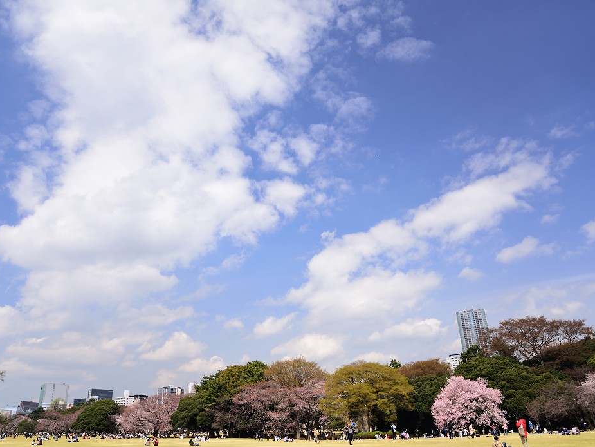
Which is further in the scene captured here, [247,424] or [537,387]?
[247,424]

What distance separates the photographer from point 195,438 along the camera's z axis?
6071cm

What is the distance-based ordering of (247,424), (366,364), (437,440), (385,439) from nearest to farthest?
(437,440) < (385,439) < (366,364) < (247,424)

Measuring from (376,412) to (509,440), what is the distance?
23215 millimetres

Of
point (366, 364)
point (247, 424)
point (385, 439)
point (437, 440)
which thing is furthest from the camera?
point (247, 424)

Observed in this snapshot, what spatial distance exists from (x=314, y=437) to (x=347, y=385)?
35.6 feet

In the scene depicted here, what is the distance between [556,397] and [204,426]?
51168mm

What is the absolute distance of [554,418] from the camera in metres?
46.9

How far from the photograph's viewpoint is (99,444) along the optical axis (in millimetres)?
50055

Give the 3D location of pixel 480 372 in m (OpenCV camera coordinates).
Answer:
(23.87, 19.48, 54.08)

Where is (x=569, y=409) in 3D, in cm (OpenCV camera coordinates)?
(2894, 1981, 4440)

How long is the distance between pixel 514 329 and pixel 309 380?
106ft

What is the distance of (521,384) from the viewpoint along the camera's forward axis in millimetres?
50224

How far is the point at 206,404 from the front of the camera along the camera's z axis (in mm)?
68398

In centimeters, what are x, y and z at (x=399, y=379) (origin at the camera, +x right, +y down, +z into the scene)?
(1333, 2050, 5426)

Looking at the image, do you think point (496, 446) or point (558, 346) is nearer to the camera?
point (496, 446)

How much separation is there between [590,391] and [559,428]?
943 cm

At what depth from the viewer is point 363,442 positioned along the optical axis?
4199 cm

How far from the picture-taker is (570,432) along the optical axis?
133 ft

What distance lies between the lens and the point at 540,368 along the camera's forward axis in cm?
5413

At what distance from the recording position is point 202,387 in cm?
7348

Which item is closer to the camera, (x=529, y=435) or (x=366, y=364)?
(x=529, y=435)

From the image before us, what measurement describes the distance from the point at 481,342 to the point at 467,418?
88.5 feet
